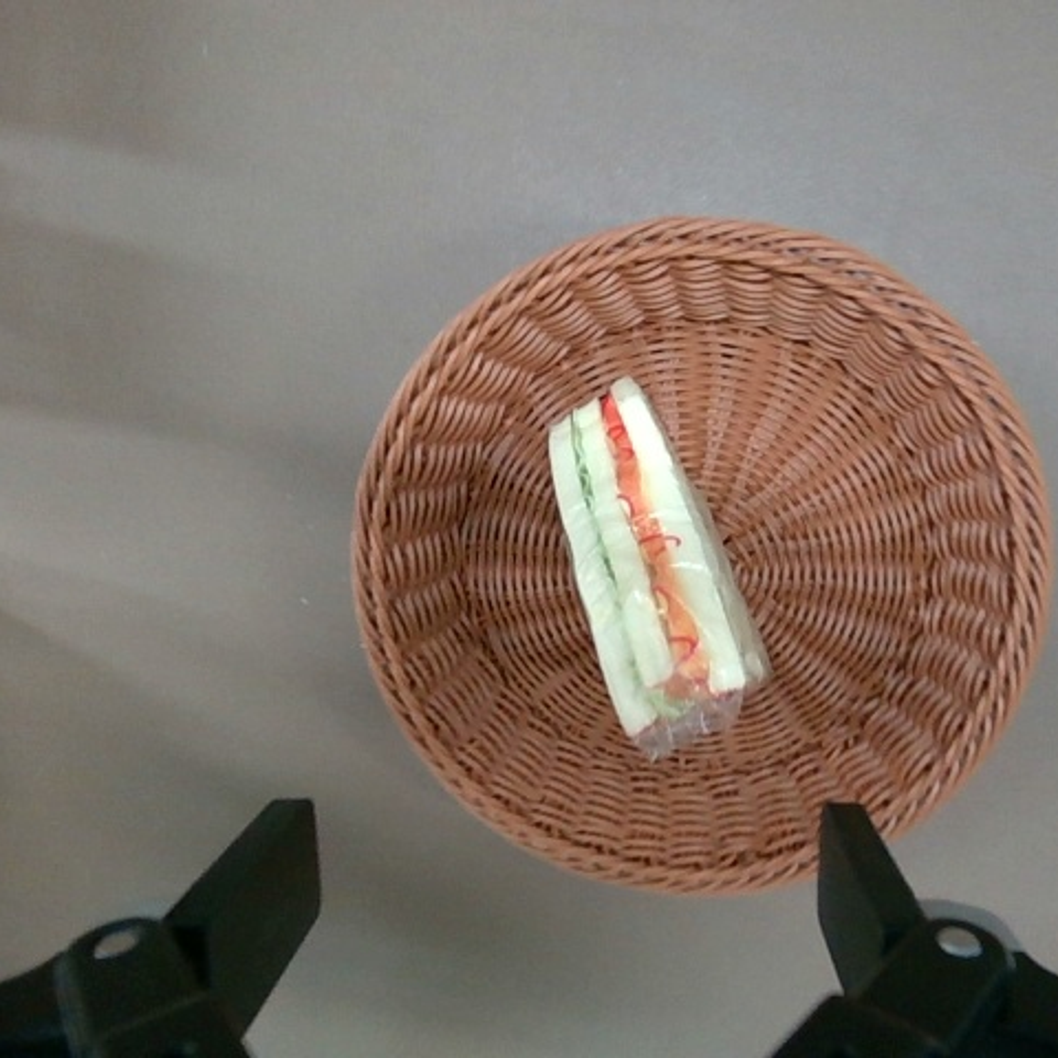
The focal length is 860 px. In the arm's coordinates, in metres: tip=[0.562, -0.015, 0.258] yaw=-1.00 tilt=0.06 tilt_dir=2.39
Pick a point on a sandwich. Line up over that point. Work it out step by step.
Sandwich: pixel (649, 560)
Where the gripper would land: (624, 616)
Offset right in the image: about 0.008 m
Offset up in the image: about 0.018 m
Image right, in the arm's axes = (cos(yaw), sin(yaw)) = (cos(-1.00), sin(-1.00)) = (0.540, -0.841)
Image up, in the arm's axes = (-sin(yaw), cos(yaw)) = (0.841, 0.540)
Move = offset right * image right + offset up * image up = 0.008 * (0.540, -0.841) + 0.018 * (0.841, 0.540) = (0.019, 0.003) m
Target = tip + move = (0.562, -0.015) + (0.019, 0.003) = (0.581, -0.012) m
Length of the move = sqrt(0.019^2 + 0.003^2) = 0.019 m
Lined up to begin with (within 0.02 m)? 0.019 < 0.02, so yes
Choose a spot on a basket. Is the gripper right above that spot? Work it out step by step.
Basket: pixel (898, 439)
Where the gripper would land: (624, 616)
Offset right in the image: about 0.117 m
Offset up in the image: about 0.055 m
Image right, in the arm's axes = (cos(yaw), sin(yaw)) = (cos(-1.00), sin(-1.00)) = (0.540, -0.841)
Image up, in the arm's axes = (-sin(yaw), cos(yaw)) = (0.841, 0.540)
Move = offset right * image right + offset up * image up = 0.117 * (0.540, -0.841) + 0.055 * (0.841, 0.540) = (0.109, -0.069) m
Target = tip + move = (0.562, -0.015) + (0.109, -0.069) = (0.671, -0.084) m
Length of the move = sqrt(0.109^2 + (-0.069)^2) = 0.129 m
Lined up (within 0.02 m)? 0.129 >= 0.02, so no
